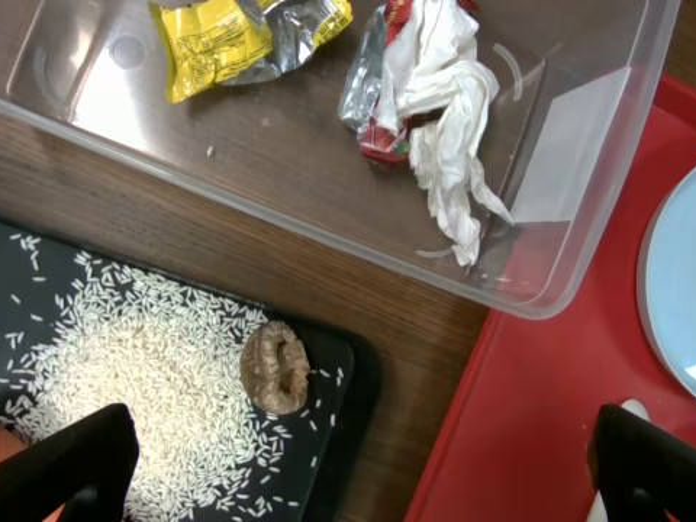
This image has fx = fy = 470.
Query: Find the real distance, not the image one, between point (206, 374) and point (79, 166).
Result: About 139 millimeters
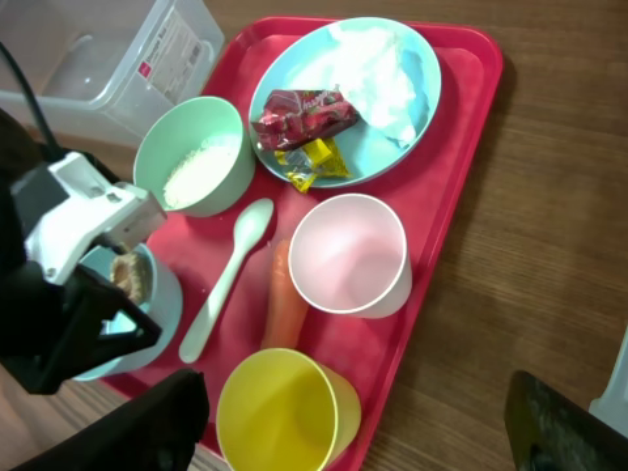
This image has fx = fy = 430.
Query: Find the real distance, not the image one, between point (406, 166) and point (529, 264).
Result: About 128 millimeters
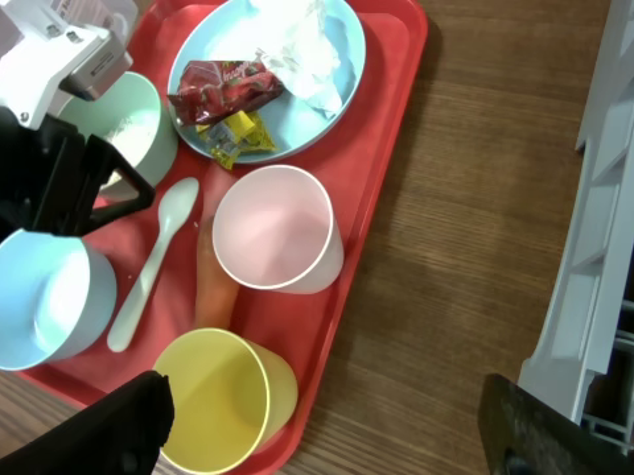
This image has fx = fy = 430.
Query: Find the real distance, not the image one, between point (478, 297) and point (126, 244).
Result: About 298 millimeters
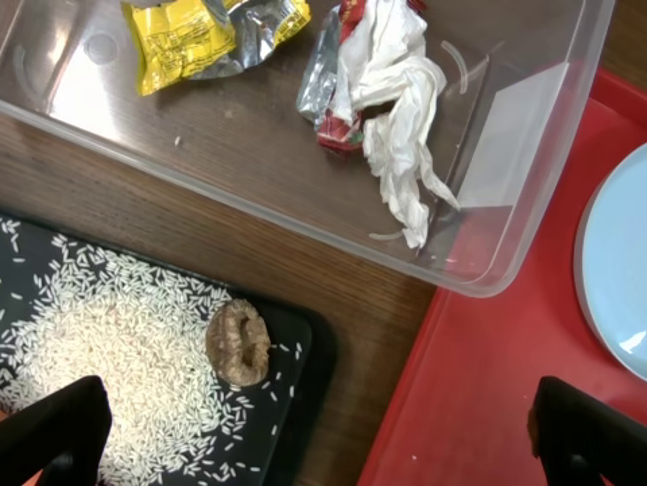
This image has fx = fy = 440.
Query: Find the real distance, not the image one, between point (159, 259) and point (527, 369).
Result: About 263 millimeters
